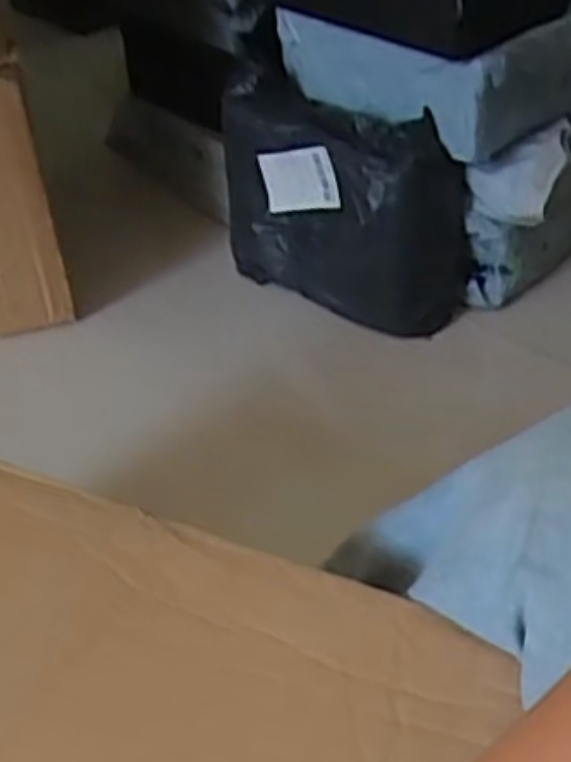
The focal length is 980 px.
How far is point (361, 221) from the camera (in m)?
1.257
